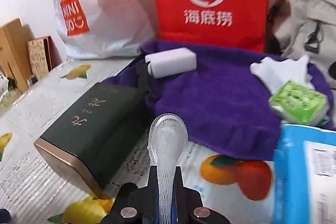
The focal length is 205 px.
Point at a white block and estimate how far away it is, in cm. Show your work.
Location: (171, 63)
Edge pixels: (147, 68), (196, 56)
Apparent span = sqrt((196 - 147)**2 + (68 - 56)**2) = 50 px
Physical span ~ 8.7 cm
Distance from the camera = focal length * physical span / apparent span = 205 * 8.7 / 50 = 35.7 cm
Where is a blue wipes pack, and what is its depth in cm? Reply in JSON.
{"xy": [323, 199], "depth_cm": 11.3}
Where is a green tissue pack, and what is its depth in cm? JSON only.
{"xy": [298, 102], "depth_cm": 21.9}
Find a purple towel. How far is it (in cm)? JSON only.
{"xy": [211, 100], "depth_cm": 29.8}
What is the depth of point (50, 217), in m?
0.185
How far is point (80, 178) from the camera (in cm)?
17.7
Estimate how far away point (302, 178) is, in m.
0.132
